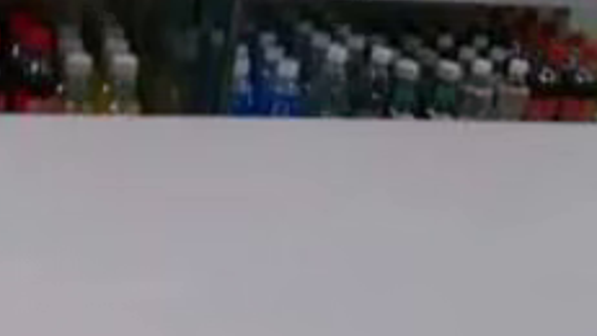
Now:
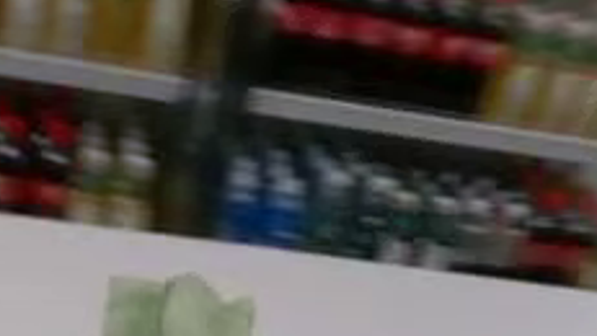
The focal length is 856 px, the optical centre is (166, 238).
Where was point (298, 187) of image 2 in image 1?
[295, 68]
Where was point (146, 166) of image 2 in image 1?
[133, 65]
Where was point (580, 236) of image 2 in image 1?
[586, 87]
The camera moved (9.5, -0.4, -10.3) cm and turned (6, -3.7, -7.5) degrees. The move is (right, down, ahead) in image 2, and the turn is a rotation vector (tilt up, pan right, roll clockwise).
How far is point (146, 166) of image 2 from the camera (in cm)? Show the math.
Same point in image 1: (133, 65)
Lens distortion: small
With the camera's turn undone = (133, 65) rotated by (-6, 3.7, 7.5) degrees = (205, 157)
Shift in x = 205 - 146 = 59 px
Pixels from centre = 205 - 166 = 39 px
Depth = (focal length * move right - pixels from centre * move ahead) / shift = (856 * 9.5 - 39 * (-10.3)) / 59 = (8132 - (-401.7)) / 59 = 8533.7 / 59 = 144.6 cm
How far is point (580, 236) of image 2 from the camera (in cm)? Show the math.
Same point in image 1: (586, 87)
Lens distortion: small
With the camera's turn undone = (586, 87) rotated by (-6, 3.7, 7.5) degrees = (663, 235)
Shift in x = 663 - 580 = 83 px
Pixels from centre = 663 - 166 = 497 px
Depth = (focal length * move right - pixels from centre * move ahead) / shift = (856 * 9.5 - 497 * (-10.3)) / 83 = (8132 - (-5119.1)) / 83 = 13251.1 / 83 = 159.7 cm
